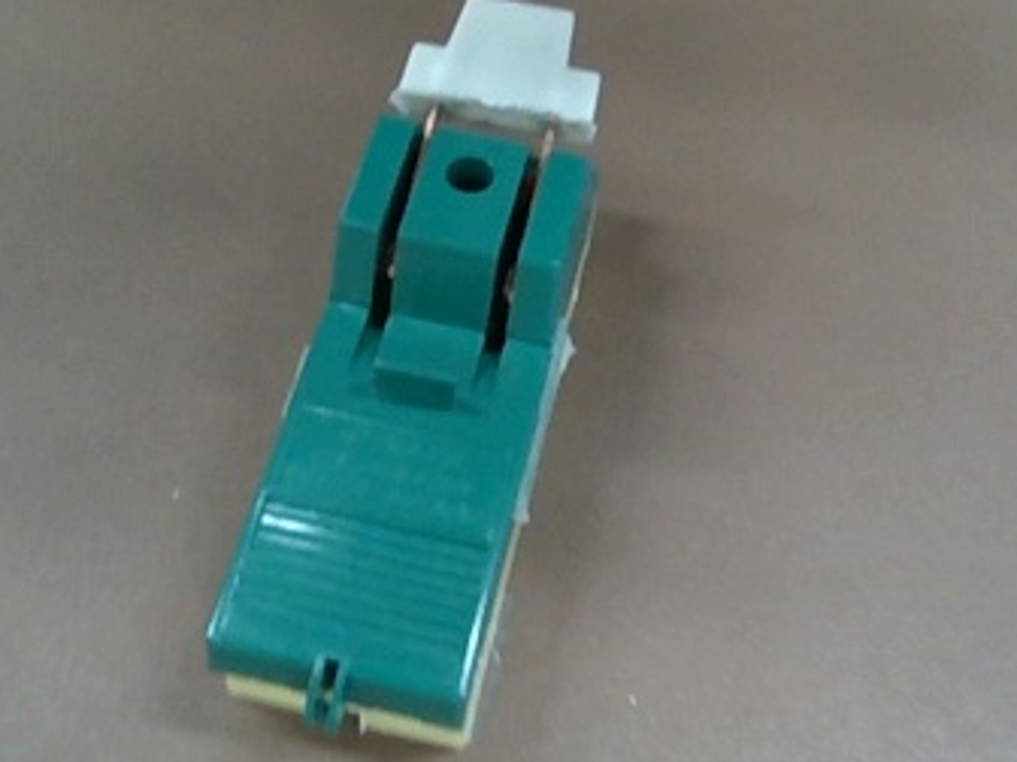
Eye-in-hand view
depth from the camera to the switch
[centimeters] 19.8 cm
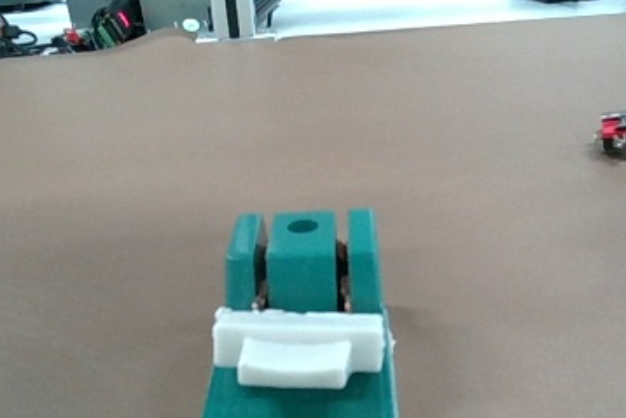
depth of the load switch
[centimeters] 15.2 cm
